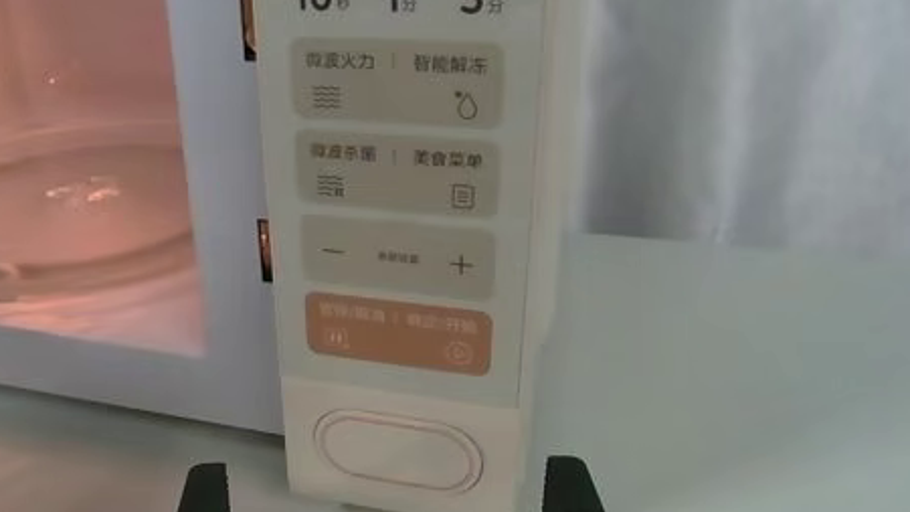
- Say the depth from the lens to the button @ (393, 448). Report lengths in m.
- It's about 0.266 m away.
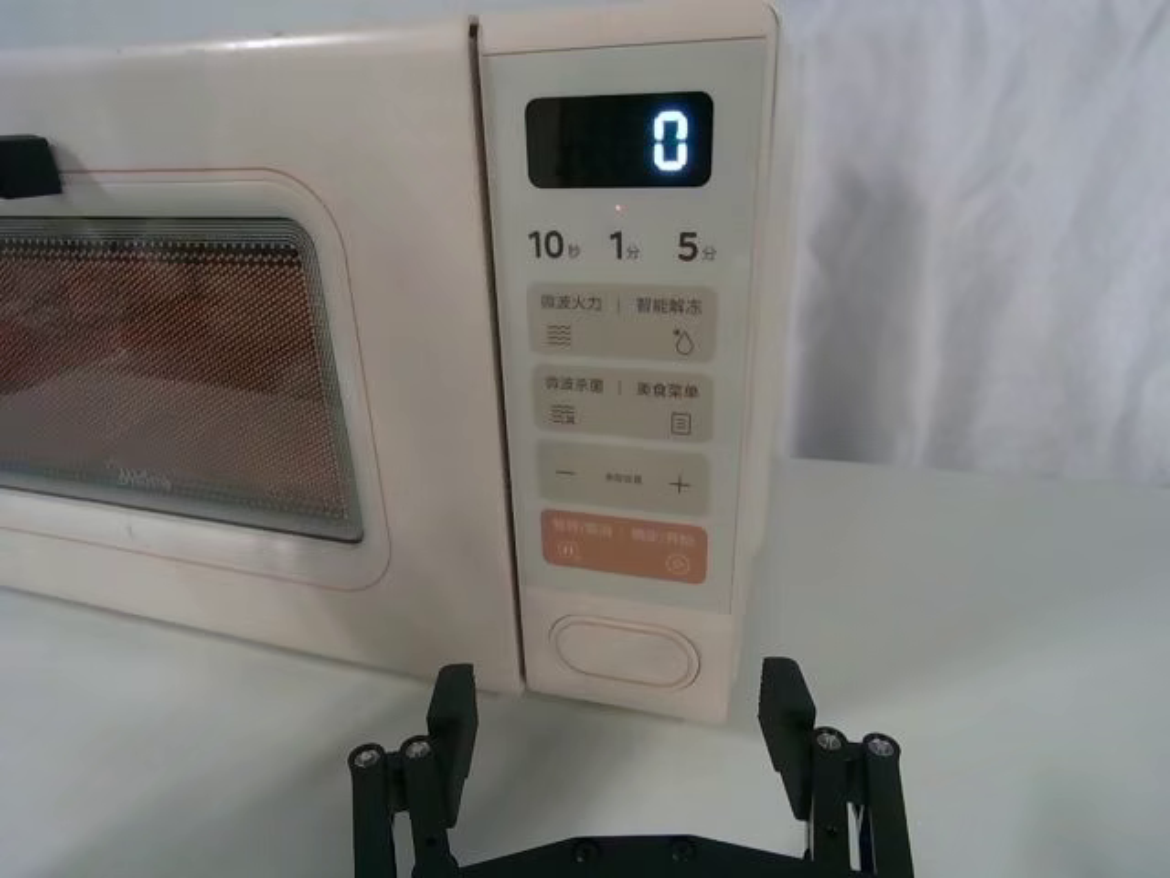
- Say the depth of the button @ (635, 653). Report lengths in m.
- It's about 0.268 m away.
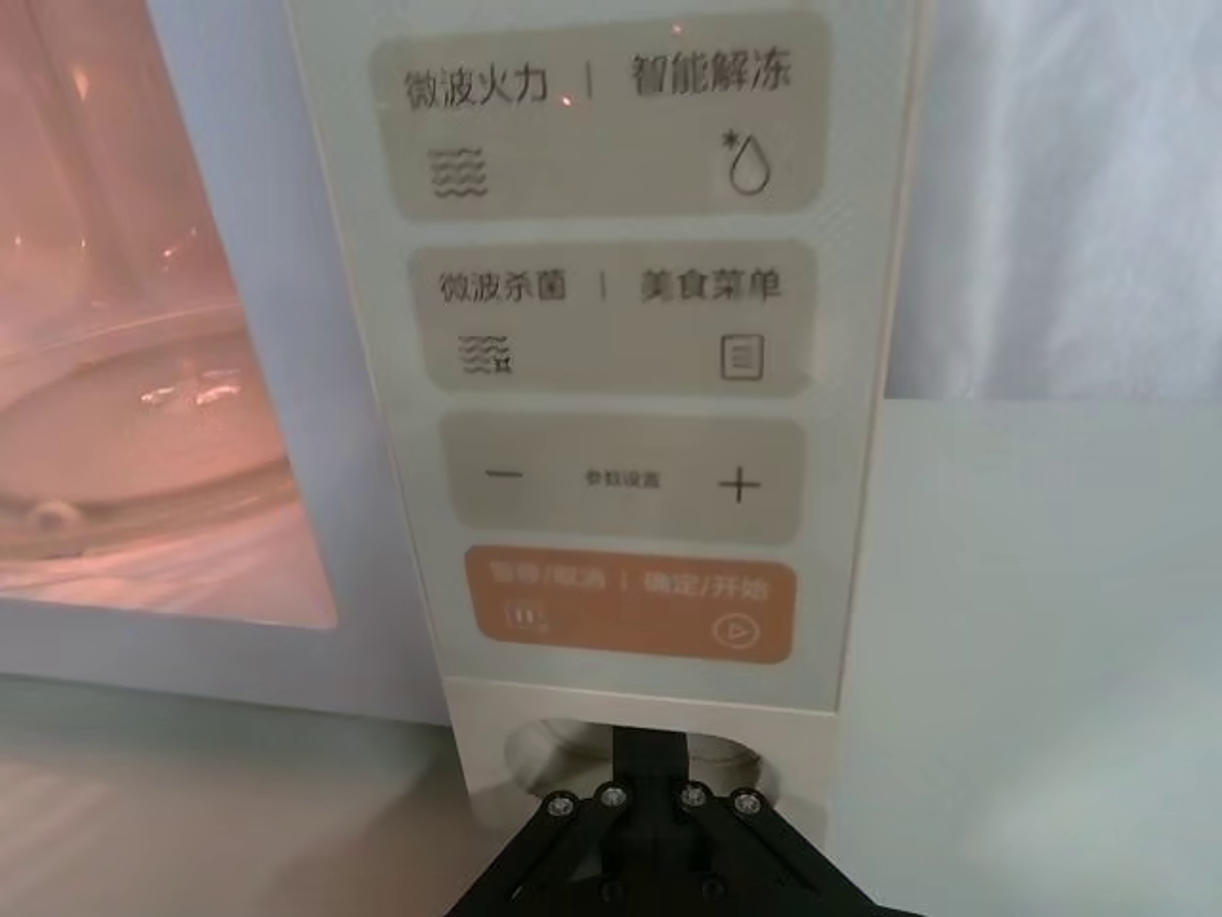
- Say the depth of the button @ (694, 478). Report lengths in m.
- It's about 0.119 m away.
